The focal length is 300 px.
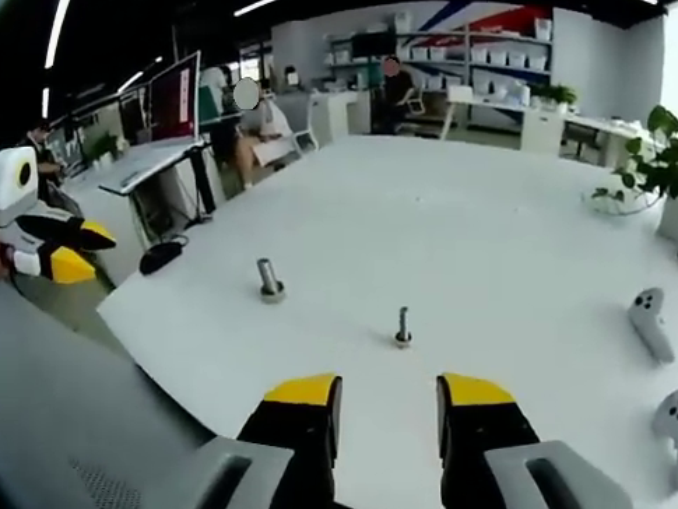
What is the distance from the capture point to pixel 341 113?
3663 millimetres

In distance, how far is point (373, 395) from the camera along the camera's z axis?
0.923 feet

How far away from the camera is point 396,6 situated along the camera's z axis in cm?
431.9

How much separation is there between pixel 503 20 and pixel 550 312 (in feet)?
20.46

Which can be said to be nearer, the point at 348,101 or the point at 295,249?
the point at 295,249

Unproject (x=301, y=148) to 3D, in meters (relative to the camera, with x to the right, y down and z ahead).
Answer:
(-0.353, -0.939, 2.529)

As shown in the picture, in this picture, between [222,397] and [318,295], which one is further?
[318,295]

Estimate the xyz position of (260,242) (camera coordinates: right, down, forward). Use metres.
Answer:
(-0.153, -0.022, 0.563)

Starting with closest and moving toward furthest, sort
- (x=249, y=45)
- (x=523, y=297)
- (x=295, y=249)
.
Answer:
(x=523, y=297)
(x=295, y=249)
(x=249, y=45)

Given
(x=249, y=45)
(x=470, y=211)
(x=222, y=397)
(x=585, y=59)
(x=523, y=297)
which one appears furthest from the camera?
(x=249, y=45)

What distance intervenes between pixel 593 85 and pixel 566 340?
19.870ft

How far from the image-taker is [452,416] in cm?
7.4

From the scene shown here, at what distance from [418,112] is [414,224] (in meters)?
4.42

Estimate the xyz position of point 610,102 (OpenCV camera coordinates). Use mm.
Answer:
(4855, -2806, 3130)

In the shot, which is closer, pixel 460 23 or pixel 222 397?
pixel 222 397

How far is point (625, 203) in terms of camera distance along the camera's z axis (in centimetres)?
52.6

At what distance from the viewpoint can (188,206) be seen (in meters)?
2.11

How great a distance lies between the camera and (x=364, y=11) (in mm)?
4575

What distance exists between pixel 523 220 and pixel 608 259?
0.664 ft

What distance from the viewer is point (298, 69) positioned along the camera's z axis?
5.51 metres

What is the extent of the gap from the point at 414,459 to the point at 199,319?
34.2 cm

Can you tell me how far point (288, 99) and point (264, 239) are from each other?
9.751 ft

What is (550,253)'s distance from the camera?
42.4 centimetres
